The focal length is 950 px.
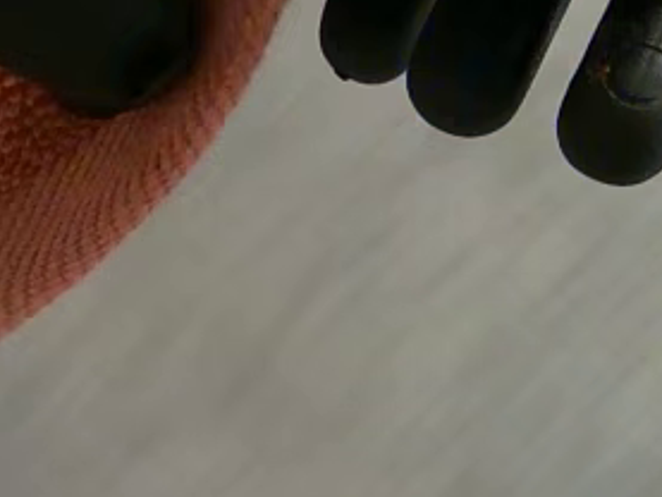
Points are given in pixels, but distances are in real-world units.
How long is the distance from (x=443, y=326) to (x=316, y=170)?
117mm

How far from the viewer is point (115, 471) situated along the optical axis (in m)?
0.51

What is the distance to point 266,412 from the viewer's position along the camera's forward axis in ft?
1.74

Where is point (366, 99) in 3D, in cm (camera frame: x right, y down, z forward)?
(2.1, -8.8, 55.0)

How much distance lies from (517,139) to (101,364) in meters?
0.27

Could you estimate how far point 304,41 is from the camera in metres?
0.54

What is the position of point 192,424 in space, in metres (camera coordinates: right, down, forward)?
(-0.075, 0.094, 0.521)

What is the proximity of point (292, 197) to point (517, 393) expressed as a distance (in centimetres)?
17.6

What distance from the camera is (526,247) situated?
56.7 centimetres

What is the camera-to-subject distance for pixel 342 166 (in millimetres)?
545

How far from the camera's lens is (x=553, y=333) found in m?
0.57

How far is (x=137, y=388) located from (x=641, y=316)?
30.3 centimetres

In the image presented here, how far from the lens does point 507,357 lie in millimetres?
565

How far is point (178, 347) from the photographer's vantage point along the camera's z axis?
0.52 meters

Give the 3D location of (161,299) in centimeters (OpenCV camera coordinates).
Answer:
(-9.2, 2.7, 51.9)

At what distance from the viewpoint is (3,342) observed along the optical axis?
49.7 cm
